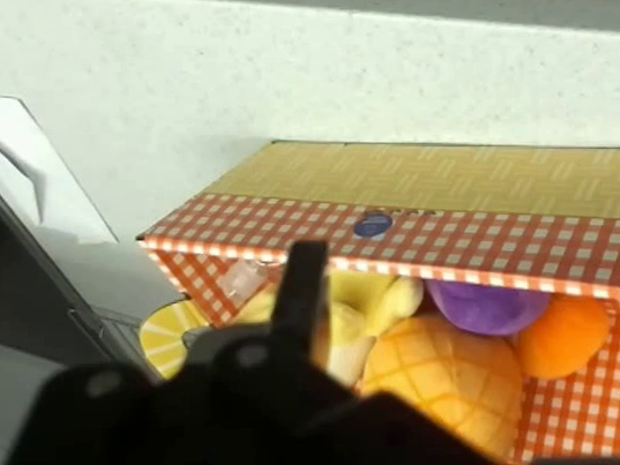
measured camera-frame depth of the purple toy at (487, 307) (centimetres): 41
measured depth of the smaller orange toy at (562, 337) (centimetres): 44
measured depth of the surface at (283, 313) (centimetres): 13
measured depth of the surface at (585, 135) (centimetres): 39
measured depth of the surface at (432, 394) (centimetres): 44
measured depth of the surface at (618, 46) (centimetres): 34
